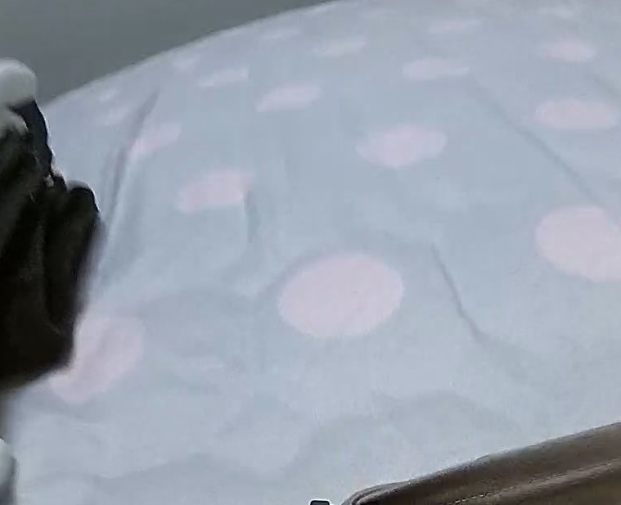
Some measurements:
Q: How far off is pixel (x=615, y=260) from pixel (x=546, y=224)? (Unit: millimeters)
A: Estimated: 52 mm.
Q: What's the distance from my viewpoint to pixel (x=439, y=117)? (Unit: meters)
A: Around 0.506 m.
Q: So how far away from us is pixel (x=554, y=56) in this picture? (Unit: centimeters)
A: Somewhere near 59.1 cm.
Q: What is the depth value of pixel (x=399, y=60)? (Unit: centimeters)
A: 65.7 cm.
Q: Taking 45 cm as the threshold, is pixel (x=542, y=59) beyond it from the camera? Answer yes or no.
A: yes
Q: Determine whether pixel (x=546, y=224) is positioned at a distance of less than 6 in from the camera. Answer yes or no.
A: no
